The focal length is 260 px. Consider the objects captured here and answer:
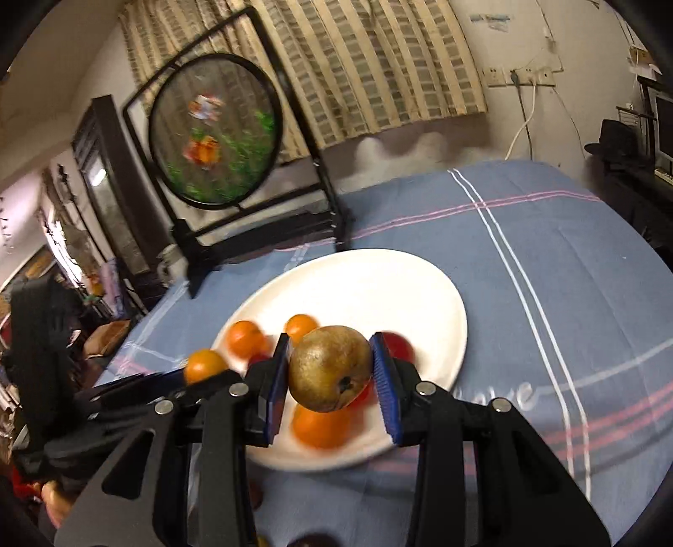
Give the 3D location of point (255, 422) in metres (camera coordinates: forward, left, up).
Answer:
(0.066, 0.023, -0.044)

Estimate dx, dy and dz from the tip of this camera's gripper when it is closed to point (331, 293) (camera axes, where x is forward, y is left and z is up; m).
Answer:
(0.179, 0.003, 0.015)

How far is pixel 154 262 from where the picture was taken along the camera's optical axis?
1.321 meters

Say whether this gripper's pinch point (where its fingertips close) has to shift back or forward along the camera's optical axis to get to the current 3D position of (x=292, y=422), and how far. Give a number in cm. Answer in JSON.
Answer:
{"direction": "forward", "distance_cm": 2.7}

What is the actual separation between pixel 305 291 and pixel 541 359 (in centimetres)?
26.8

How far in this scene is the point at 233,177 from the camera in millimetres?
411

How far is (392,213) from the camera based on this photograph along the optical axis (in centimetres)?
42.3

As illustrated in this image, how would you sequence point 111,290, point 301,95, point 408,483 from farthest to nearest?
point 111,290, point 301,95, point 408,483

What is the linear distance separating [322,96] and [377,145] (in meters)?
0.295

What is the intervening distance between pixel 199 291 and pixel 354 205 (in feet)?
1.206

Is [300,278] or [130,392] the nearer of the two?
[130,392]

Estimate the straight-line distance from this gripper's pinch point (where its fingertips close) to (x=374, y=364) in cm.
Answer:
2.8

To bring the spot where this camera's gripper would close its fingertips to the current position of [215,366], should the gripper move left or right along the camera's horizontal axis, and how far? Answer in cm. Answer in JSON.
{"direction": "left", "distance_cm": 8.4}

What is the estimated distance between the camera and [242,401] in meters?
0.070

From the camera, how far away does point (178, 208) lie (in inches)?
51.68

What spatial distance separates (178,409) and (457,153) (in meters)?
1.081

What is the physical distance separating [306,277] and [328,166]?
32.47 inches

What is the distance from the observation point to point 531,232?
0.243 meters

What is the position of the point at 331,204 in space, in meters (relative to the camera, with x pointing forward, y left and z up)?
(0.402, 0.003, 0.112)

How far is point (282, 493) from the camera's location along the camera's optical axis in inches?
5.52

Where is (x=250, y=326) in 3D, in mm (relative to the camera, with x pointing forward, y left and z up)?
(252, 85, -53)

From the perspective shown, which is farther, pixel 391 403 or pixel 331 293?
pixel 331 293

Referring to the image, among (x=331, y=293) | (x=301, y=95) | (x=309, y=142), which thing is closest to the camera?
(x=331, y=293)

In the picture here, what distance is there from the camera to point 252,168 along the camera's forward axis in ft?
1.295

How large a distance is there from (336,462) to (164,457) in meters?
0.115

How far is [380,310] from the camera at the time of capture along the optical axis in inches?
10.22

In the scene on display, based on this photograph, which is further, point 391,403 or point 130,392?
point 130,392
